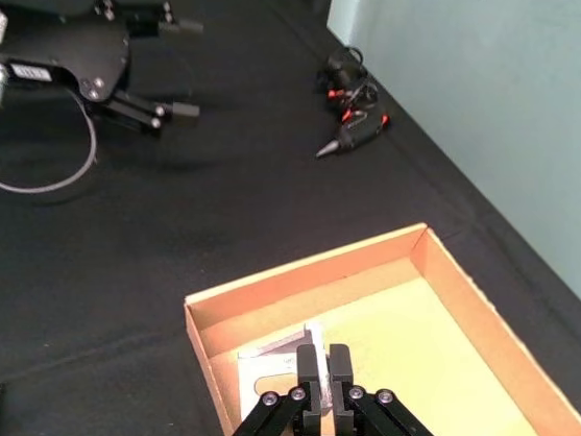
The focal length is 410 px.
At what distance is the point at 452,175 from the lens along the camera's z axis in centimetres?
45.0

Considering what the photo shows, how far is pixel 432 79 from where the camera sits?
2.721ft

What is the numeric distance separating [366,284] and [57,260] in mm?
237

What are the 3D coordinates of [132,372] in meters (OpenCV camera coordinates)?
(-0.100, 0.099, 0.261)

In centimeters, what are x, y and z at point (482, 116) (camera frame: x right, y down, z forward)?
(34.9, -18.5, 74.2)

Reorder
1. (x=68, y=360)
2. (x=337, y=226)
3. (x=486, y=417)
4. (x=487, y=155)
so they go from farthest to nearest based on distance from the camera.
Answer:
(x=487, y=155) → (x=337, y=226) → (x=486, y=417) → (x=68, y=360)

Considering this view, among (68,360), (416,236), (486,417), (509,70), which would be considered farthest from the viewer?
(509,70)

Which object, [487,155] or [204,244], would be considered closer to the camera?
[204,244]

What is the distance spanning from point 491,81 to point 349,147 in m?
0.42

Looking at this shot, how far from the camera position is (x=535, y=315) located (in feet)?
1.15

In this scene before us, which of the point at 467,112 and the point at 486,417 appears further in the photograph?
the point at 467,112

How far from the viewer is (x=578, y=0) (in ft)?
1.84

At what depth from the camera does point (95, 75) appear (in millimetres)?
272

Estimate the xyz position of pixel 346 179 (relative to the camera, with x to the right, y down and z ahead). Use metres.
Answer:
(0.057, -0.038, 0.415)

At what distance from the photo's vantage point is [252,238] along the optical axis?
0.35 meters

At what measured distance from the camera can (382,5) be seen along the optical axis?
91.6 cm

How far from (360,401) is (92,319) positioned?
214 millimetres

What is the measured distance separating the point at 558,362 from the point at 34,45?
1.471 ft

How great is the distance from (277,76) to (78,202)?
291 millimetres

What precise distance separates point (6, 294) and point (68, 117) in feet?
0.63

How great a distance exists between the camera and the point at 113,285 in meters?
0.30

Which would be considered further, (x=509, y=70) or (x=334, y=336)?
(x=509, y=70)

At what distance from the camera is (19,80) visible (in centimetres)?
27.4
